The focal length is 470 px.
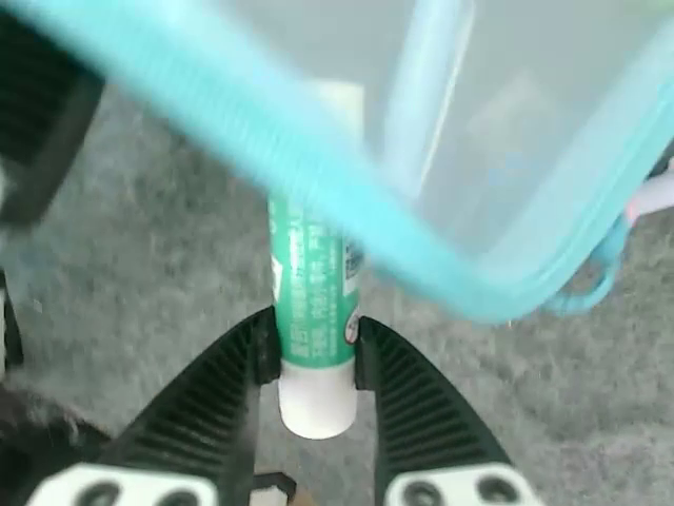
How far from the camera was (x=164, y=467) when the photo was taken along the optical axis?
7.9cm

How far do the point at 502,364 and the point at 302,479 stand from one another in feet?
0.417

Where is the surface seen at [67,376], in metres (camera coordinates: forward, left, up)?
(0.233, 0.136, -0.060)

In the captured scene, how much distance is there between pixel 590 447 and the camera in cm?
24.6

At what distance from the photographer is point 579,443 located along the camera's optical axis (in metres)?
0.244

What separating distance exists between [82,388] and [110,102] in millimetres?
144

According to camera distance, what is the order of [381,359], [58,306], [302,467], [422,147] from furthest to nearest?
[302,467]
[58,306]
[422,147]
[381,359]

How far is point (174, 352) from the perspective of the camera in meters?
0.224

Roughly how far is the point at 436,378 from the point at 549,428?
0.169m

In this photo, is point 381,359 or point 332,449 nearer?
point 381,359

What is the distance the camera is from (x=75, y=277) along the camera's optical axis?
208mm

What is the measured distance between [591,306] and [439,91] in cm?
11.5

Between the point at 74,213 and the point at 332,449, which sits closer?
the point at 74,213

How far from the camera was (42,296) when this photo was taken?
8.36 inches

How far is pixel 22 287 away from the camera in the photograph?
0.691 ft

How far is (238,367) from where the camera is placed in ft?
0.353

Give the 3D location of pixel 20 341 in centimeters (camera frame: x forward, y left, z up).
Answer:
(22.4, 15.3, -4.1)

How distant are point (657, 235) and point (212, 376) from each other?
0.598 ft

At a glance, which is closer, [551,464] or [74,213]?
[74,213]

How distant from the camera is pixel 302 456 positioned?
10.01 inches

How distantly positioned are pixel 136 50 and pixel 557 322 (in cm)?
19.4

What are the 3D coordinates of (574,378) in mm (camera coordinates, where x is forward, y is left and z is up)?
(226, -108, -59)

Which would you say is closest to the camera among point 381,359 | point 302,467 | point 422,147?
point 381,359
